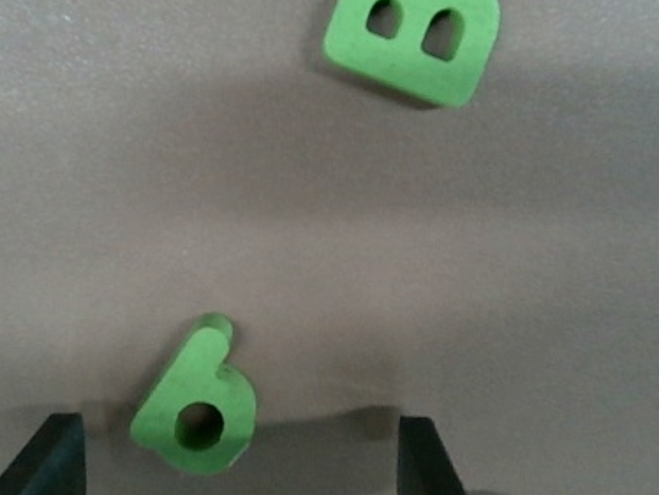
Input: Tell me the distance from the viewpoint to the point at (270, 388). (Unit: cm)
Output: 15.7
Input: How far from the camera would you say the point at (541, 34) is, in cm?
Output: 14.2
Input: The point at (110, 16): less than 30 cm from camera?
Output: yes
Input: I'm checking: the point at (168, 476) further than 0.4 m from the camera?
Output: no
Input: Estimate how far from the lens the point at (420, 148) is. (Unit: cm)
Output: 14.6
